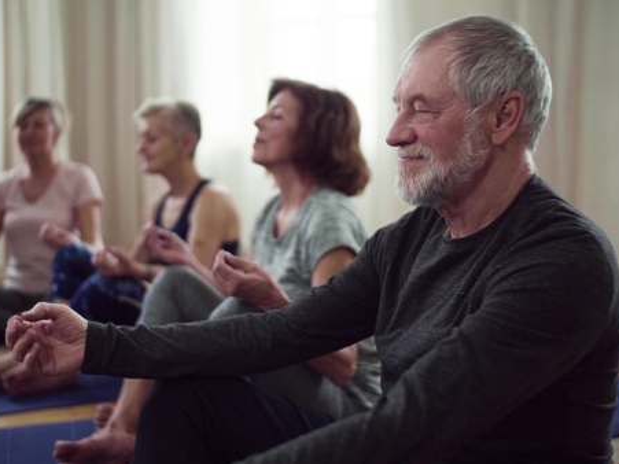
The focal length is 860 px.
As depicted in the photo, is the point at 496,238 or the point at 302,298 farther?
the point at 302,298

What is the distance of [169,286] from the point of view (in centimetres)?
197

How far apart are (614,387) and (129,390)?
1162 mm

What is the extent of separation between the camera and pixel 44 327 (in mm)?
1270

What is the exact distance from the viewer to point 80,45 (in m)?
4.80

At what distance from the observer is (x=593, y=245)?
101 cm

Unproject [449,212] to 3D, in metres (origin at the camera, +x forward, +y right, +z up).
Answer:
(1.21, 0.20, 0.03)

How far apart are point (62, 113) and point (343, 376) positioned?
2.03 m

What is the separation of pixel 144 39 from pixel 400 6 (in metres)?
1.44

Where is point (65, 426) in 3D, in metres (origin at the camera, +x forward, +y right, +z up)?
(2.22, -0.63, -0.50)

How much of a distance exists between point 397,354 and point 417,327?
58 millimetres

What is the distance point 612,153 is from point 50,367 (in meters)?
3.75

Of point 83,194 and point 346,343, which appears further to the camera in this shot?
point 83,194

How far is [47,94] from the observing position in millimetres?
4742

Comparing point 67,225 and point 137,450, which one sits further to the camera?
point 67,225

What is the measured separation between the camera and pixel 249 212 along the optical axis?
4.92 meters

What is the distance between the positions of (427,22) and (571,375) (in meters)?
3.71

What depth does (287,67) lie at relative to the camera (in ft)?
15.8

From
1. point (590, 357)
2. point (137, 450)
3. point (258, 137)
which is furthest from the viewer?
point (258, 137)

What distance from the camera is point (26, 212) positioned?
10.5 feet

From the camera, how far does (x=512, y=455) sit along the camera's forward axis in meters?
1.07

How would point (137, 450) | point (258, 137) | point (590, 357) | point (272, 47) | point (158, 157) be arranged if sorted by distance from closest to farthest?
1. point (590, 357)
2. point (137, 450)
3. point (258, 137)
4. point (158, 157)
5. point (272, 47)

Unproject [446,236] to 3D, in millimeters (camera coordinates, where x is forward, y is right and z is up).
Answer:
(1227, 194, -7)
